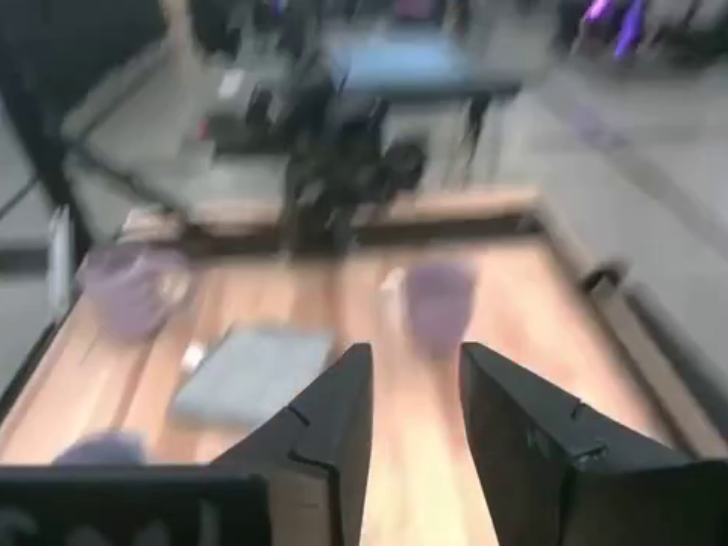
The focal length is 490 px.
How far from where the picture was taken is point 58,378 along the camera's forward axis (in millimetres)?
608

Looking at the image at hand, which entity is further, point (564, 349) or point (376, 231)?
point (376, 231)

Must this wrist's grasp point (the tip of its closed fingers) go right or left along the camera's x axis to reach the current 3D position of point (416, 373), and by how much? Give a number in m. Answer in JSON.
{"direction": "right", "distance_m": 0.052}

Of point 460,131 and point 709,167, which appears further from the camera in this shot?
point 709,167

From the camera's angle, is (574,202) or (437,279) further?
(574,202)

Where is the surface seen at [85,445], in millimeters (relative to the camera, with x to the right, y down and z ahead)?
(-246, 152, 433)

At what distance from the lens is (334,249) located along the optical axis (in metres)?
0.797

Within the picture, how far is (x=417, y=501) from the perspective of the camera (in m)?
0.464

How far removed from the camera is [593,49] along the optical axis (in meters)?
4.396

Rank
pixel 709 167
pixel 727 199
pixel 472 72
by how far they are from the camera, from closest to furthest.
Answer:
1. pixel 472 72
2. pixel 727 199
3. pixel 709 167

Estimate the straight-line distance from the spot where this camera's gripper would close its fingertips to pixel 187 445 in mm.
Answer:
489

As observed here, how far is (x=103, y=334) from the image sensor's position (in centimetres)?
66.7

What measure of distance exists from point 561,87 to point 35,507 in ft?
15.405

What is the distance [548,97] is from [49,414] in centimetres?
415.5

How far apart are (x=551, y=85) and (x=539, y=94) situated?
10.18 inches

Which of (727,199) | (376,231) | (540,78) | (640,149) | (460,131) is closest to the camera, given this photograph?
(376,231)

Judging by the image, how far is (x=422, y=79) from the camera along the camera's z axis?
104.9cm

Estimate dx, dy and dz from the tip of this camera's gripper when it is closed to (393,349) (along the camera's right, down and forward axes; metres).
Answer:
(0.026, 0.078, 0.516)

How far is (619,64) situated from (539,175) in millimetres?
2051

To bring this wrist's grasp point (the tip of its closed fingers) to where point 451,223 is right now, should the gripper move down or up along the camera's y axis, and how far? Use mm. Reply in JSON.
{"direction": "up", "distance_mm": 103}

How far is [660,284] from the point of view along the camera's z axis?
6.765 feet

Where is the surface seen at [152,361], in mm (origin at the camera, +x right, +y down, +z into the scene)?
(-268, 113, 624)

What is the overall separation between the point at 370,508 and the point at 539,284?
412 millimetres

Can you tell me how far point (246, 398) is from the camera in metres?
0.547

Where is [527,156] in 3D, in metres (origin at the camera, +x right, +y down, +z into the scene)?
(1.027, -0.729, 3.088)

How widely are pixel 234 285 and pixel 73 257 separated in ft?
0.797

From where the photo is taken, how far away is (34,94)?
0.706 meters
